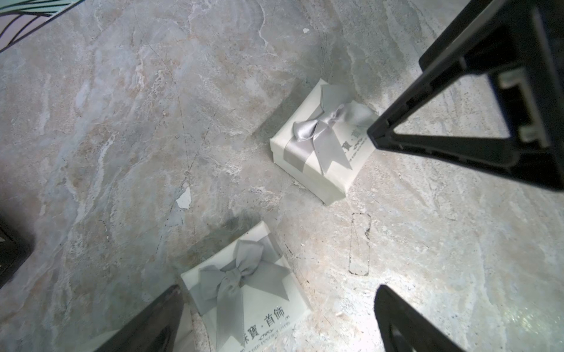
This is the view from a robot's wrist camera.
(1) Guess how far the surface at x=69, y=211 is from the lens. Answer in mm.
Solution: 202 millimetres from the camera.
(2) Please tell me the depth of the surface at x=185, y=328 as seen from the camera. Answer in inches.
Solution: Roughly 6.1 inches.
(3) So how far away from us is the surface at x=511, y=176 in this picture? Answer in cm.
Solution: Depth: 8.0 centimetres.
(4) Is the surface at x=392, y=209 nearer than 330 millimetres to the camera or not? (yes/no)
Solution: yes
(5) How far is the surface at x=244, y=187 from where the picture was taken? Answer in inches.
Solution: I'd say 8.1 inches.
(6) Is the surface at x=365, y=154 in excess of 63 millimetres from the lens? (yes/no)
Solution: yes
